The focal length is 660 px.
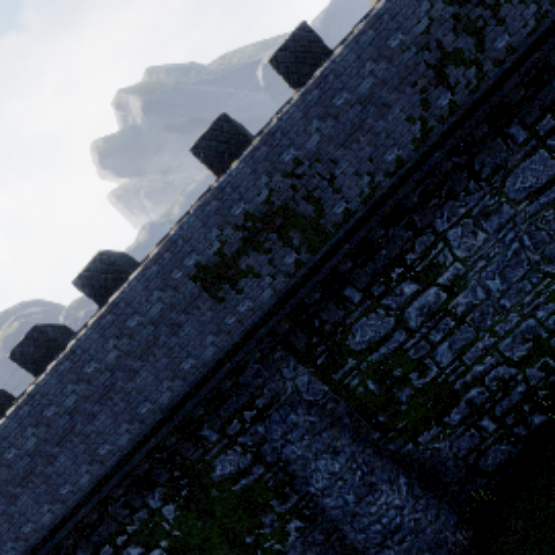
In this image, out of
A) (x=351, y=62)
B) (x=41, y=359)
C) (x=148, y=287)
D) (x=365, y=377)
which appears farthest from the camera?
(x=41, y=359)

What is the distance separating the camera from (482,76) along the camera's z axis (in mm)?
13467

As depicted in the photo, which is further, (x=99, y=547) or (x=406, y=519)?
(x=99, y=547)

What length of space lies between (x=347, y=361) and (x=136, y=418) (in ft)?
16.8

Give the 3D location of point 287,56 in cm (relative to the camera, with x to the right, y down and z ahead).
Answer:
(38, -541, 1758)

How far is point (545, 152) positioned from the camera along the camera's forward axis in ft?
46.8

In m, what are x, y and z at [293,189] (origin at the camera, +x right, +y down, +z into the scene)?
(0.42, -1.75, 14.13)

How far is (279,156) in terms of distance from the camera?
1398 cm

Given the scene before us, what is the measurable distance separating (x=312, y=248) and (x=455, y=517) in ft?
25.3

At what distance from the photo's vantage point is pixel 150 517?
55.1 feet

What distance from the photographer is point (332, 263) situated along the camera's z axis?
14566mm

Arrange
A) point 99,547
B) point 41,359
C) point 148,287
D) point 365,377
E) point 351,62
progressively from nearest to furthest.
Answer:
1. point 351,62
2. point 148,287
3. point 365,377
4. point 99,547
5. point 41,359

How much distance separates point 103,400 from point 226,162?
700 centimetres

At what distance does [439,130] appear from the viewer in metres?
13.7

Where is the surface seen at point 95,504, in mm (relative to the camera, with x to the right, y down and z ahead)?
(-4455, 5682, 16229)

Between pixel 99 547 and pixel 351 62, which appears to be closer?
pixel 351 62

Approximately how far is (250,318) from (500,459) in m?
7.61

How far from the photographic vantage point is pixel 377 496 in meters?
15.1

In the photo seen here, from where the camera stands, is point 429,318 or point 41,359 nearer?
point 429,318

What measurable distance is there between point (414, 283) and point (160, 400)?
6490 millimetres

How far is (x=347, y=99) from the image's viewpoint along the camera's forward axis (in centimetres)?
1366

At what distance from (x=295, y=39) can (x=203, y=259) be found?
258 inches

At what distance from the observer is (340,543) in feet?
55.6
